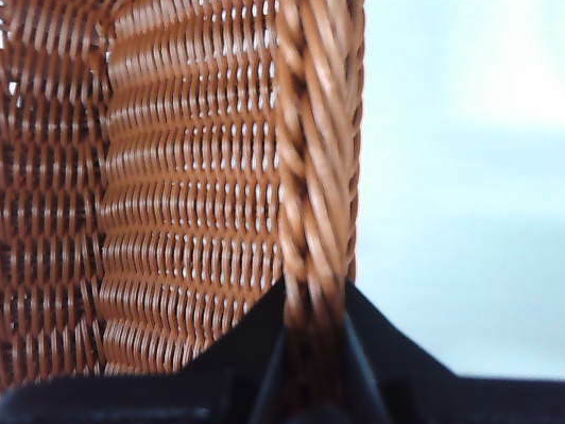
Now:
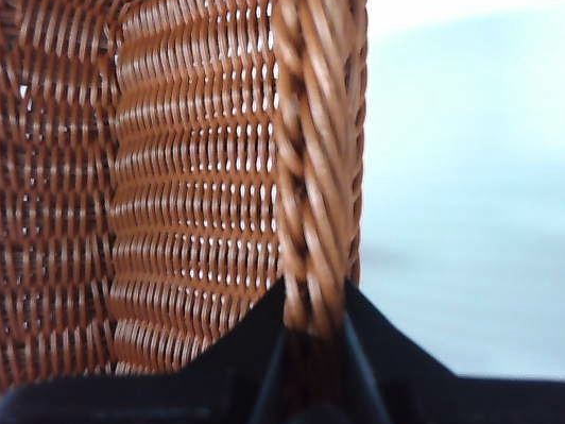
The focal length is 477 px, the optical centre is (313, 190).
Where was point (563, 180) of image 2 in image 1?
[431, 122]
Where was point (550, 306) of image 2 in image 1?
[414, 241]
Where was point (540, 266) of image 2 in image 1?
[407, 204]
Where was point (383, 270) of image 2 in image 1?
hidden
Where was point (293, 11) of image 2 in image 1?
moved
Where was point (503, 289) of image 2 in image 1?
[374, 227]
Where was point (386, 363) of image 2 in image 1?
on the gripper
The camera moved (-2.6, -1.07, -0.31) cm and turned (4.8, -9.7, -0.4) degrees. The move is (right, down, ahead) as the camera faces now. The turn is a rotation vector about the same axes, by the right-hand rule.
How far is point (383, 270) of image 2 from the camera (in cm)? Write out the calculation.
Match in image 1: hidden, so can't triangulate
Depth ≈ 32.0 cm
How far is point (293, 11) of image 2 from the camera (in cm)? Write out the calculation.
Match in image 1: it moved, so can't triangulate
Depth ≈ 10.4 cm
